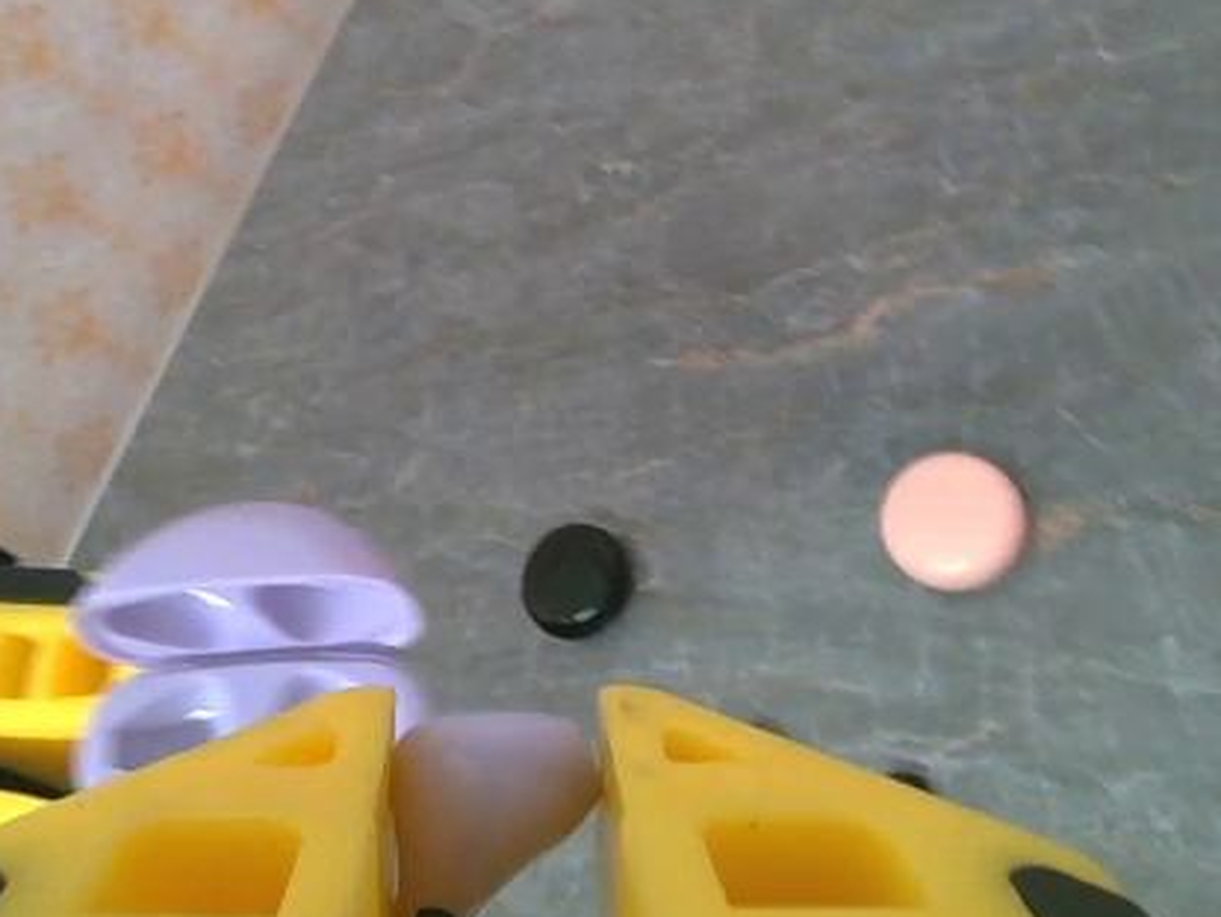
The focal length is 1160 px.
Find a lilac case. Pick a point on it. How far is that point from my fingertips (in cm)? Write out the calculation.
Where the fingertips would meet: pixel (506, 739), depth ≈ 9.3 cm
Lilac case: pixel (249, 608), depth ≈ 15.8 cm
Forward = object depth - fingertip depth = 15.8 - 9.3 = 6.5 cm
Right of the fingertips ≈ -3.5 cm
Down from the fingertips ≈ 0.6 cm
Total distance = √(forward² + right² + down²) = √(6.5² + (-3.5)² + 0.6²) = 7.4 cm
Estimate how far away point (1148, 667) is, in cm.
36.6
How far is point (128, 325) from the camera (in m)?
0.83
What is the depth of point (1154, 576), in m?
0.38
